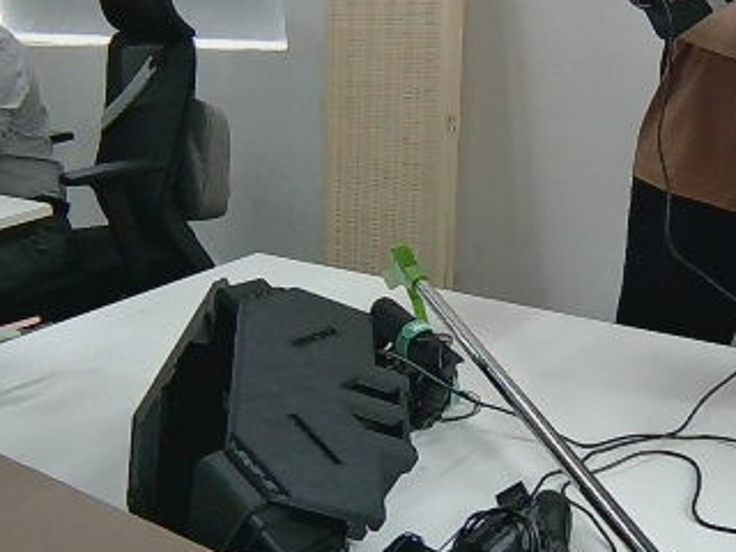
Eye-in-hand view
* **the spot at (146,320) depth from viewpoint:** 1.5 m
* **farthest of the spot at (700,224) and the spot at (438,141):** the spot at (438,141)
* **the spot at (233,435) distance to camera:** 0.8 m
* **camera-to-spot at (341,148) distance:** 2.8 m
